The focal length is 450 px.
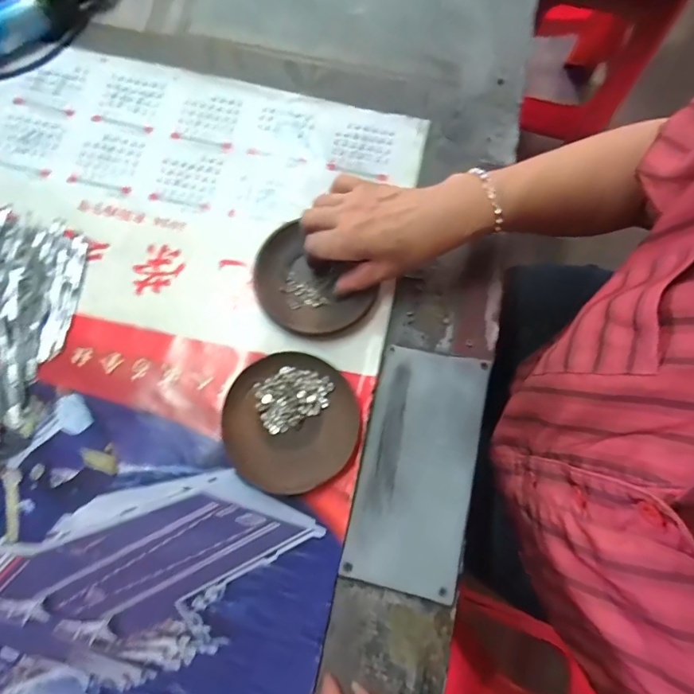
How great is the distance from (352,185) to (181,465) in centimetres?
28.2

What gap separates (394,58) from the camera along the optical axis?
484mm

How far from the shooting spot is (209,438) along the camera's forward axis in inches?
15.39

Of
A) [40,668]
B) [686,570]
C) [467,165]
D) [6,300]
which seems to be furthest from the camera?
[467,165]

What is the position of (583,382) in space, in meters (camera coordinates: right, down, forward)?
(0.149, 0.022, 0.282)

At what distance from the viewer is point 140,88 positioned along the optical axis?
0.473m

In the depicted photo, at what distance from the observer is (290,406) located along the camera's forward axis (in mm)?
388

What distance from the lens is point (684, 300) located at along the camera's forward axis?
237 millimetres

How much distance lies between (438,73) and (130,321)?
40.7cm

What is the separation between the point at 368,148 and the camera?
460 millimetres

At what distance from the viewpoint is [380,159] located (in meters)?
0.455

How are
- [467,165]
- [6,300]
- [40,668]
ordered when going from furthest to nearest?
1. [467,165]
2. [6,300]
3. [40,668]

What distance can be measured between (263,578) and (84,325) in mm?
275

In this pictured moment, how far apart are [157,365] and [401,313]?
0.229 m

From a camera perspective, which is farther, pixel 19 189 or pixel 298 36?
pixel 298 36

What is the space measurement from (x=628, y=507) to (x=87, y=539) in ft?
1.290

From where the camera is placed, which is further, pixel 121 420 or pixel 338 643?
pixel 121 420

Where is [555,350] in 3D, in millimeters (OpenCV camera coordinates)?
(146, 3, 313)

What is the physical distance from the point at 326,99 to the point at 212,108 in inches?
4.73

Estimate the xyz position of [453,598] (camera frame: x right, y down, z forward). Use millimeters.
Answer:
(86, 202, 361)

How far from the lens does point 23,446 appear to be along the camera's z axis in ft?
1.271

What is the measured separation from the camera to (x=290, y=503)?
14.96 inches
